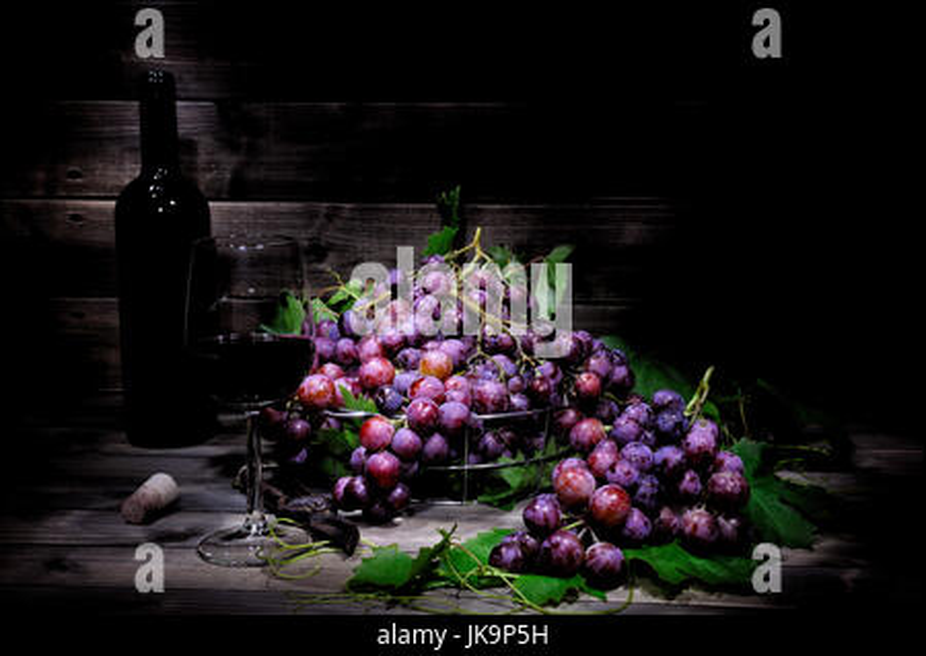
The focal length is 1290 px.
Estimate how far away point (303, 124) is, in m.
1.169
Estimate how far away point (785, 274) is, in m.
1.188
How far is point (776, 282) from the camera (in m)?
1.190
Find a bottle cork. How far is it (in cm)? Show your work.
Position in the image: (151, 498)
Edges: (124, 519), (173, 480)
Apparent span = sqrt((173 - 124)^2 + (519 - 480)^2) = 63 px
Physical span: about 4.3 cm
Depth = focal length * physical span / apparent span = 1290 * 4.3 / 63 = 88.0 cm
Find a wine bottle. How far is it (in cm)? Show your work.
Position in the image: (157, 280)
Edges: (157, 70), (161, 445)
Apparent span = sqrt((161 - 157)^2 + (445 - 70)^2) = 375 px
Physical span: about 29.5 cm
Depth = focal length * physical span / apparent span = 1290 * 29.5 / 375 = 101.5 cm
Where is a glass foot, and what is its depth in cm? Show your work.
Position in the image: (247, 543)
Edges: (196, 552), (305, 533)
Apparent span = sqrt((305 - 196)^2 + (552 - 533)^2) = 111 px
Physical span: about 7.2 cm
Depth = focal length * physical span / apparent span = 1290 * 7.2 / 111 = 83.7 cm
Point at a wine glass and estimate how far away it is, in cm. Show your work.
Position in the image: (247, 362)
Edges: (243, 235), (247, 564)
Apparent span = sqrt((247 - 243)^2 + (564 - 235)^2) = 329 px
Physical span: about 20.8 cm
Depth = focal length * physical span / apparent span = 1290 * 20.8 / 329 = 81.6 cm
